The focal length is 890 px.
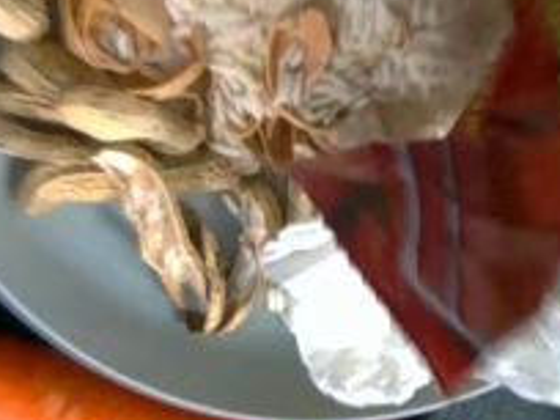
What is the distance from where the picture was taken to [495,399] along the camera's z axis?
240mm

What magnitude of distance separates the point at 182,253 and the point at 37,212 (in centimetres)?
3.1

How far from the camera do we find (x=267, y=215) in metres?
0.198

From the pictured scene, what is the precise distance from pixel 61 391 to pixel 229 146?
0.202 feet

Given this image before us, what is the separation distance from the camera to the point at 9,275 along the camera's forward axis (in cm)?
18.6

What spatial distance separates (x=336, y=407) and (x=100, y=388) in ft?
0.172

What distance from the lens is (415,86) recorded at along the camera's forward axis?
0.608ft

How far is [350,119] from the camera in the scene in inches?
7.21

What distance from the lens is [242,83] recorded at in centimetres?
17.9

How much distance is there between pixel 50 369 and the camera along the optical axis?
0.197m

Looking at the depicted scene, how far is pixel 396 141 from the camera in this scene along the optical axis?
189 millimetres

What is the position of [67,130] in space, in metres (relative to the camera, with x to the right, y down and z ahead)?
(-0.042, -0.016, 0.185)

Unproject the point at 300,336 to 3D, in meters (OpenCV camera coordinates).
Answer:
(0.005, 0.027, 0.201)

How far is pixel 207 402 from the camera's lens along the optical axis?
20.1cm

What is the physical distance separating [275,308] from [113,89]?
66 mm

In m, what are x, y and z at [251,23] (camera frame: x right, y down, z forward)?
(-0.005, -0.036, 0.172)
